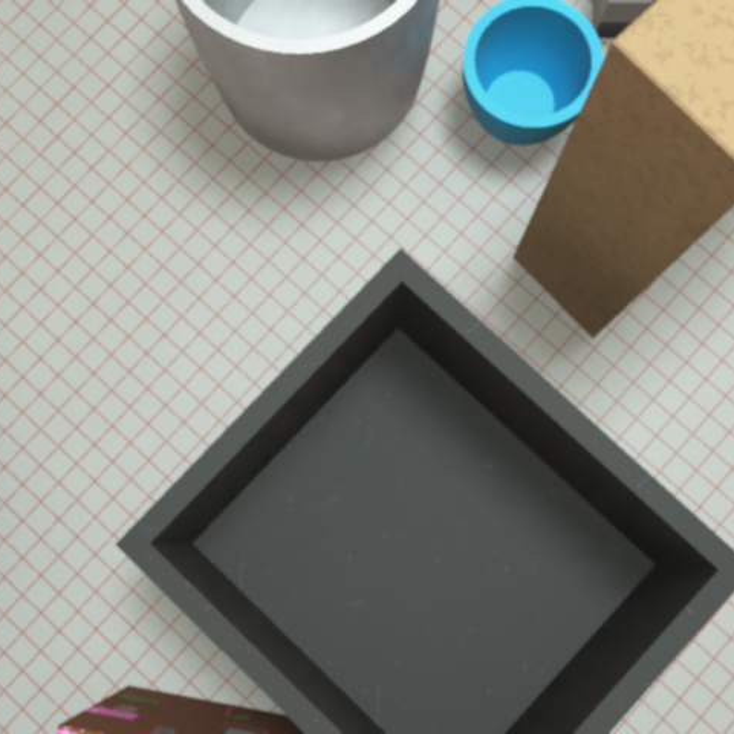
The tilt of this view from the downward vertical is 9 deg.
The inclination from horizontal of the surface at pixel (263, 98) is 88 deg.
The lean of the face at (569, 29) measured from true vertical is 4 deg.
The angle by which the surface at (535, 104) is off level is 0 deg.
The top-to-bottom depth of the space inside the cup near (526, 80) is 4.2 centimetres.
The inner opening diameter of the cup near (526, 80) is 4.5 centimetres.
